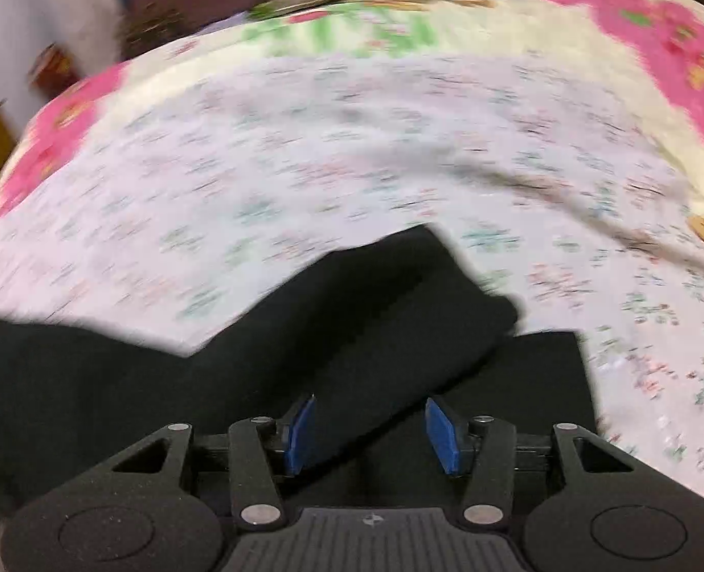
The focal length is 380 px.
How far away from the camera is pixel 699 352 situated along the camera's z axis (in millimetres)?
183

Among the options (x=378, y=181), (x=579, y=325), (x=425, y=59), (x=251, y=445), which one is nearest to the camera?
(x=251, y=445)

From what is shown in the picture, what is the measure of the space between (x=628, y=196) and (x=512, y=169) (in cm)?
11.7

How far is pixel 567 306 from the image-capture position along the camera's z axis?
0.759ft

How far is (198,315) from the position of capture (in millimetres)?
282

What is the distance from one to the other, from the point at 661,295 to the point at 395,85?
350mm

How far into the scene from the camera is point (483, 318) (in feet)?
0.662

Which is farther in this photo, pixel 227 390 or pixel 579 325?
pixel 579 325

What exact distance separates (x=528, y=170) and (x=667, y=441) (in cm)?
25.4

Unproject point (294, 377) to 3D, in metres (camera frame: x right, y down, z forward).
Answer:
(-0.028, 0.044, 0.177)

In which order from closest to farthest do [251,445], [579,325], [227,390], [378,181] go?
[251,445], [227,390], [579,325], [378,181]

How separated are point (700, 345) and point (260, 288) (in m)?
0.342

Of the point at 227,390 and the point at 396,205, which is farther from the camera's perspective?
the point at 396,205

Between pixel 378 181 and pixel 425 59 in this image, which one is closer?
pixel 378 181

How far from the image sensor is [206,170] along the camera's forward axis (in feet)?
1.287

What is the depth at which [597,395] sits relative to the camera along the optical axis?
0.189 m

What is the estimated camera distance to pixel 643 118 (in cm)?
32.6

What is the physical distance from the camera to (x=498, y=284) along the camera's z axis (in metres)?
0.250

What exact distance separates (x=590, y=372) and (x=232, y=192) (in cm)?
34.6

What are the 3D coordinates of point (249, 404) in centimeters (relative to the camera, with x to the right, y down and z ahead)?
(-4.9, 5.5, 16.6)

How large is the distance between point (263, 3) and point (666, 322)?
183.0 centimetres

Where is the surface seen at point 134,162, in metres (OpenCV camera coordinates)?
(-0.298, -0.172, 0.438)

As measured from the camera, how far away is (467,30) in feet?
1.695
